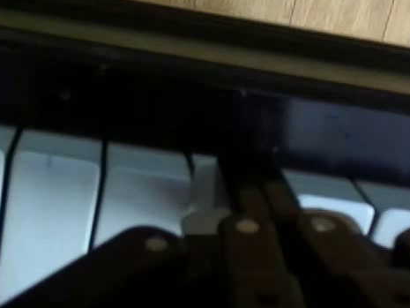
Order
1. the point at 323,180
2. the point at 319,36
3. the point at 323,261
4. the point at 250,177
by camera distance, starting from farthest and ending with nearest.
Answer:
the point at 319,36 → the point at 323,180 → the point at 250,177 → the point at 323,261

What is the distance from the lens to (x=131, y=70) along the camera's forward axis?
0.550 ft

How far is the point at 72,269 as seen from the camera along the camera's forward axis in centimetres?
11.1

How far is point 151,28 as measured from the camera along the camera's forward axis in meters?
0.202

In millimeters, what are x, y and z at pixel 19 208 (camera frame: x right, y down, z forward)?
(-47, 14, 160)

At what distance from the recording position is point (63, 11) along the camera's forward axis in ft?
0.650

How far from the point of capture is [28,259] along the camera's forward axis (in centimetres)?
16.6

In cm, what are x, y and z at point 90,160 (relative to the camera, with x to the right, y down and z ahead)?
(-2.9, 0.2, 16.0)

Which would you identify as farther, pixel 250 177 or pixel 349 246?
pixel 250 177

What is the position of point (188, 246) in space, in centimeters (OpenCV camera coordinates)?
(-0.4, 1.8, 13.0)

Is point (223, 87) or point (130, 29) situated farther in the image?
point (130, 29)

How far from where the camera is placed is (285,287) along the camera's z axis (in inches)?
4.06

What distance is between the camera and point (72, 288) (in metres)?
0.106

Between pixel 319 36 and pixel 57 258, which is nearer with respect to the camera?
pixel 57 258

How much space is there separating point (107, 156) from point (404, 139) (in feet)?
0.269

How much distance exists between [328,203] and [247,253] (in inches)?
2.26

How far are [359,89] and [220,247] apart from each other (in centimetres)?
8.2

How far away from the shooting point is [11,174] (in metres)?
0.156

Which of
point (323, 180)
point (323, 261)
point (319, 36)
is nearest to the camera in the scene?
point (323, 261)

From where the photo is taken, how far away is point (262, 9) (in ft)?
3.138

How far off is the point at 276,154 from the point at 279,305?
0.284ft

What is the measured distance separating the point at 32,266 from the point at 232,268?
77mm

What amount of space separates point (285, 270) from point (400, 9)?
3.072 ft
